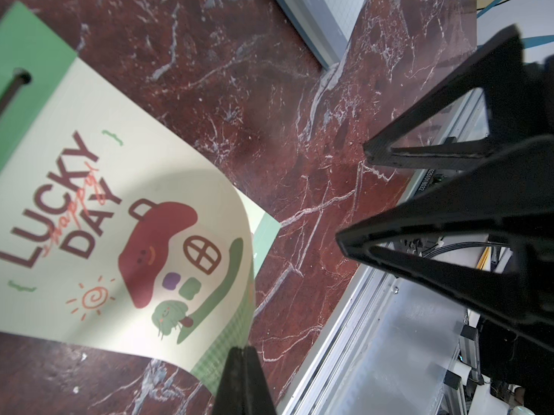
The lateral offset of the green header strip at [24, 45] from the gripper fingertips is 7.7cm left.
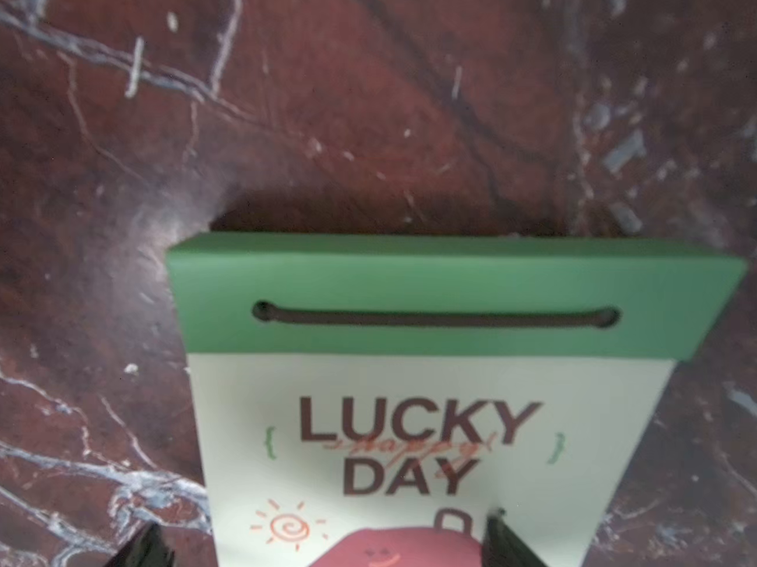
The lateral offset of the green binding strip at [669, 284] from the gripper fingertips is 5.6cm right.
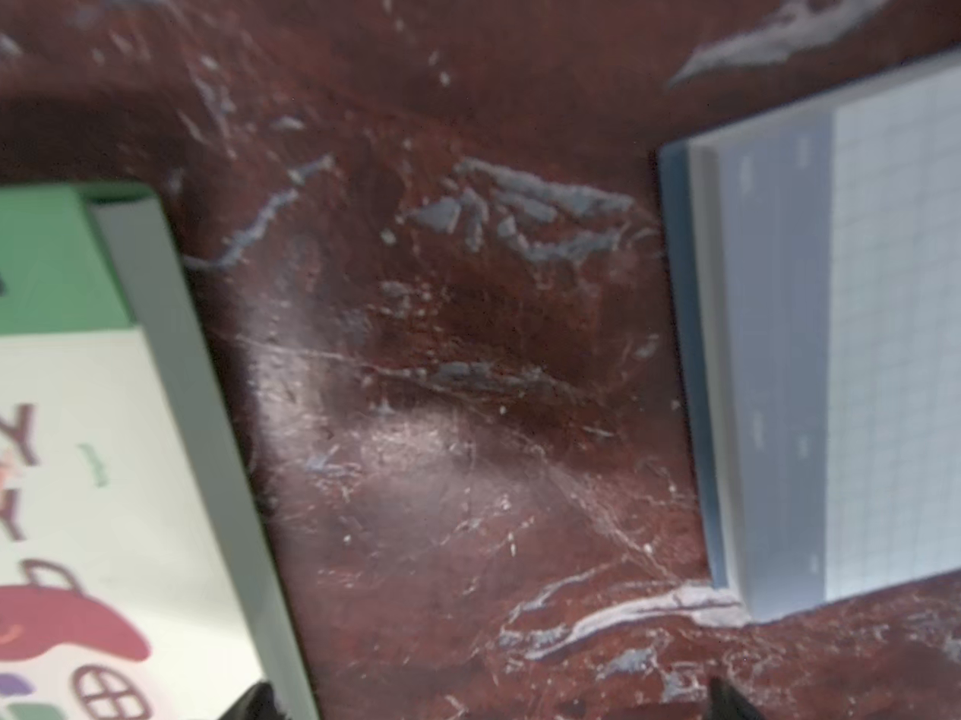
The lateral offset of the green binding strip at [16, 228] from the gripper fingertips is 6.3cm left.
